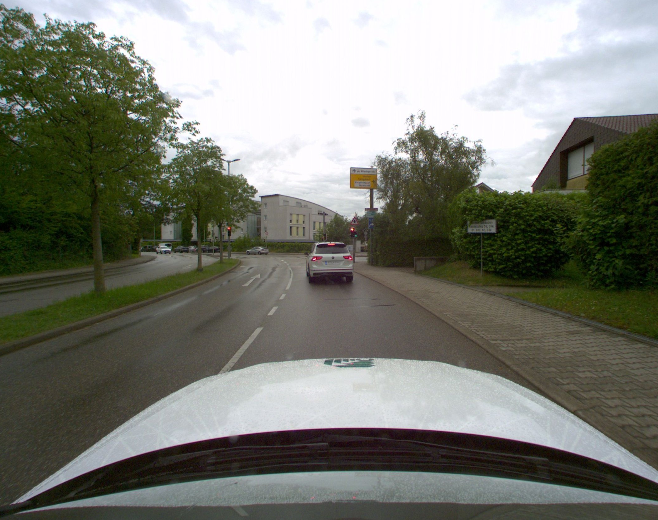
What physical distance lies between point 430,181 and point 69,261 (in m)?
25.8

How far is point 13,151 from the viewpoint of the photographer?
6.01 metres

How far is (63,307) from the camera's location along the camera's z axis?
24.4 feet

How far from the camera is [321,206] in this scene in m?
78.5

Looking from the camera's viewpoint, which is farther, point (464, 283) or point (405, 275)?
point (405, 275)

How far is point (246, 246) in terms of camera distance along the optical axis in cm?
6523

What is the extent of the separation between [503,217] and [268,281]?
9.43m

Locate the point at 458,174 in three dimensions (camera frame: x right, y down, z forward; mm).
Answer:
(7621, -4974, 17202)

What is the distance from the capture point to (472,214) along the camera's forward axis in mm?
10407

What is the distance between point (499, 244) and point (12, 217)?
25.2m

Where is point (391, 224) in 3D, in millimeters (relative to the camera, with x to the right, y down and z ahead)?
(4161, -2339, 19790)

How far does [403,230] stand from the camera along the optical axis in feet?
60.2

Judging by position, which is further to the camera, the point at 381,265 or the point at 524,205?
the point at 381,265

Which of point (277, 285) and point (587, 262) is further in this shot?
point (277, 285)

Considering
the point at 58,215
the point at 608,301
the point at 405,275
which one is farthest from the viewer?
the point at 58,215

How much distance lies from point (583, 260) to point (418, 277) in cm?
612

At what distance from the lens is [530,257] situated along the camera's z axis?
31.3 feet

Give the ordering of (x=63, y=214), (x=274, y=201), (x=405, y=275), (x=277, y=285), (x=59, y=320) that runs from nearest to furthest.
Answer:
(x=59, y=320) → (x=277, y=285) → (x=405, y=275) → (x=63, y=214) → (x=274, y=201)

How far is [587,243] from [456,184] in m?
11.0

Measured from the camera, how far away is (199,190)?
13314 millimetres

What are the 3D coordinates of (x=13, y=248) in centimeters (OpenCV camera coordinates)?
(-1687, -68, 1734)

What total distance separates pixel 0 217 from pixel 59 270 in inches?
196

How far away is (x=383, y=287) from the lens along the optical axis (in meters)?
10.7
